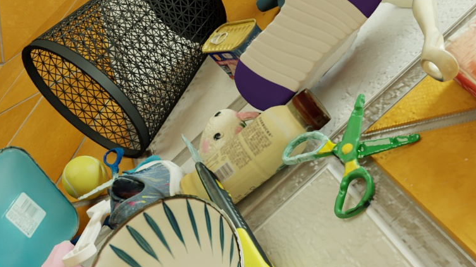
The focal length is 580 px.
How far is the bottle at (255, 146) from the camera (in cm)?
57.8
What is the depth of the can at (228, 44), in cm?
76.5
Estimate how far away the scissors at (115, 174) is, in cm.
79.7
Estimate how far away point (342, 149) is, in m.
0.498
